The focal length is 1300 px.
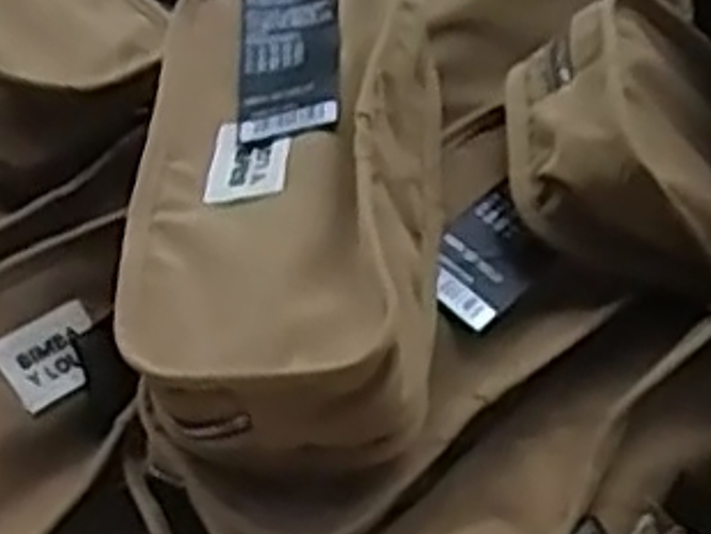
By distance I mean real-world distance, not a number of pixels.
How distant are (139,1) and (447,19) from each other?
0.128 m

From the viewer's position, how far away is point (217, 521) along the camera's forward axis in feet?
1.326

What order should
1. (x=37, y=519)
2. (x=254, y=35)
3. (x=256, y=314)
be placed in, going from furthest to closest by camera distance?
(x=254, y=35), (x=37, y=519), (x=256, y=314)

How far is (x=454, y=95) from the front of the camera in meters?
0.493

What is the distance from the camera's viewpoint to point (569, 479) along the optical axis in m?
0.408

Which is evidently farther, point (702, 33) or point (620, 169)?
point (702, 33)

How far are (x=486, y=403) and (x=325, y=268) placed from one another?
0.074 metres

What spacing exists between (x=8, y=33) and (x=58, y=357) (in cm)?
12.4

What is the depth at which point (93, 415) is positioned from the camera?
1.454ft

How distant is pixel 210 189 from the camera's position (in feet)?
1.366

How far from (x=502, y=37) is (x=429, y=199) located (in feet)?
0.304

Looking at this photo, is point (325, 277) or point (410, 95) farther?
point (410, 95)

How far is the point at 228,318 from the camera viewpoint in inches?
14.78

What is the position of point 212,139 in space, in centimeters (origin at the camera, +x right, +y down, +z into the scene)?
(-4.8, -4.2, 43.6)

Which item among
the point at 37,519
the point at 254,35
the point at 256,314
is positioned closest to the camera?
the point at 256,314

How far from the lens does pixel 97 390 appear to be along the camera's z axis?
1.465ft

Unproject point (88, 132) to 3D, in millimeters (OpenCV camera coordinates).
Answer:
(-99, -50, 483)

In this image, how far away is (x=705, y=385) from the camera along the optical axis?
432mm

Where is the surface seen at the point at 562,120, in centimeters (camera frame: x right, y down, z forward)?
(6.7, -4.7, 42.8)

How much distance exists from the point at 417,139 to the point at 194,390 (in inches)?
5.29

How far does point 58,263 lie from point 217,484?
0.105 m

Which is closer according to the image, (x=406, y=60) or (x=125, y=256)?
(x=125, y=256)

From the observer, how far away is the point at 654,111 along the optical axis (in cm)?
43.4
